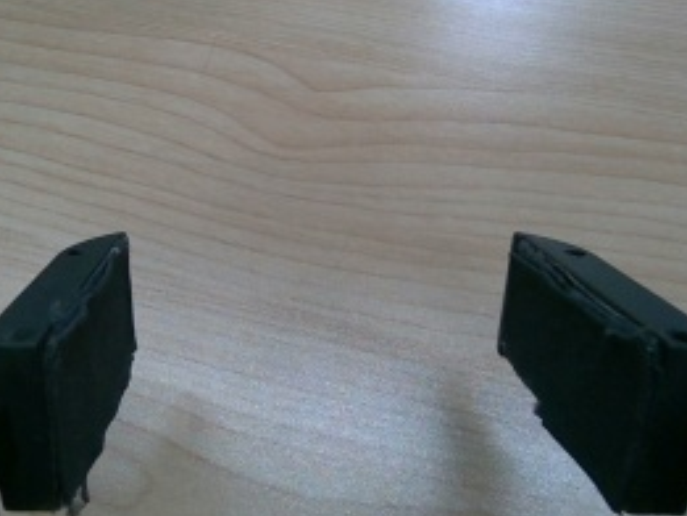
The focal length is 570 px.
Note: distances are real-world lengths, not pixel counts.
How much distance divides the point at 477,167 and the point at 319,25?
7.5 cm

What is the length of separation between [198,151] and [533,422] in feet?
0.353

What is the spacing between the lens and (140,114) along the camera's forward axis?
16.5 centimetres

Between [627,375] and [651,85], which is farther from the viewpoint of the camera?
[651,85]

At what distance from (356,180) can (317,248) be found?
2.4 cm

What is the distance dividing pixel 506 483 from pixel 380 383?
0.030 m

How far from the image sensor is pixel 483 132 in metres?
0.166

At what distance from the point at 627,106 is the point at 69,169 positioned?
0.160m

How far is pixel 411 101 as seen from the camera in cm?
17.1

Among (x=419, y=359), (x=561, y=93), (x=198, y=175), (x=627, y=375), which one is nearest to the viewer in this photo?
(x=627, y=375)

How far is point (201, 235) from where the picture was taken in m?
0.144

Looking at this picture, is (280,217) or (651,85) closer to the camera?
(280,217)

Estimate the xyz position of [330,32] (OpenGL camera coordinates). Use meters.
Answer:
(-0.005, 0.074, -0.187)

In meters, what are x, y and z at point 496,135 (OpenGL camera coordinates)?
(0.042, 0.034, -0.165)

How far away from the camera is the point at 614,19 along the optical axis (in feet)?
0.635

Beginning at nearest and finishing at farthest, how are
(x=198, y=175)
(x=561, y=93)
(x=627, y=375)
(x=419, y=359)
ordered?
(x=627, y=375), (x=419, y=359), (x=198, y=175), (x=561, y=93)

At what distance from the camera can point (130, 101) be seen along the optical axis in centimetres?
16.8

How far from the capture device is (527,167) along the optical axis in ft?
0.524

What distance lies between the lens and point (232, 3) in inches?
7.67

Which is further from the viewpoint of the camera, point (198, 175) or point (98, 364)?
point (198, 175)

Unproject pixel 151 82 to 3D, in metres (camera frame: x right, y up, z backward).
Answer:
(-0.061, 0.055, -0.173)

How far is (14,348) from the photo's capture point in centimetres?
6.1

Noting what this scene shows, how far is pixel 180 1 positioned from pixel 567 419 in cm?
18.1
